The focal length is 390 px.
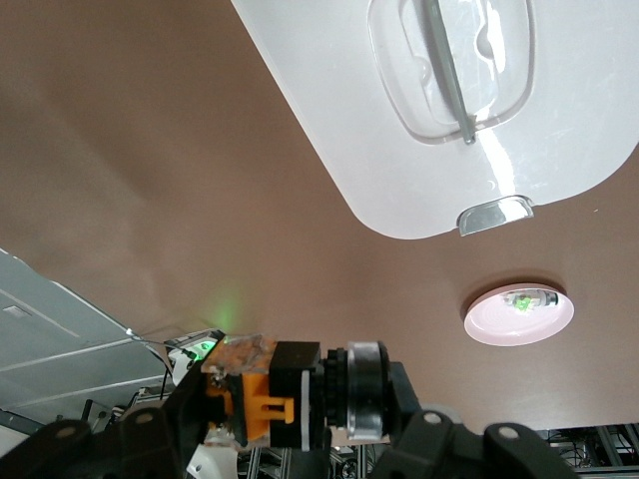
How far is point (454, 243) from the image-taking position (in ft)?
1.949

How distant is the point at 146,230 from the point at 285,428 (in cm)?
55.9

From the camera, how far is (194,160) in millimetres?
511

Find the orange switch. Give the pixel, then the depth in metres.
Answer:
(270, 399), 0.128 metres

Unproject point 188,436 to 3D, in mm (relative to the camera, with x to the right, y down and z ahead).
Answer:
(-44, 63, 125)

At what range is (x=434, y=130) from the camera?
0.299 m

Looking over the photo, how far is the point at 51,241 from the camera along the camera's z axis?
644 millimetres

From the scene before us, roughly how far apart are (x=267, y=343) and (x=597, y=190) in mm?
537

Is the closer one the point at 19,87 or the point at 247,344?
the point at 247,344

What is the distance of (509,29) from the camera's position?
0.245 metres

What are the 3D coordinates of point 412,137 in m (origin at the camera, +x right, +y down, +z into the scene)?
(0.070, -0.083, 0.302)

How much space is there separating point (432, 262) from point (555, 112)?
0.371 m

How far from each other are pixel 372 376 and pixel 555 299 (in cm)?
64.7

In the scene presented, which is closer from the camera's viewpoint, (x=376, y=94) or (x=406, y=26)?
(x=406, y=26)

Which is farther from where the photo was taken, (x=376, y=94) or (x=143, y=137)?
(x=143, y=137)

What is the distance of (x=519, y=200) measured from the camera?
336 millimetres

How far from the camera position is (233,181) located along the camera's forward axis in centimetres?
53.2

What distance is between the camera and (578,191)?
32.4 cm
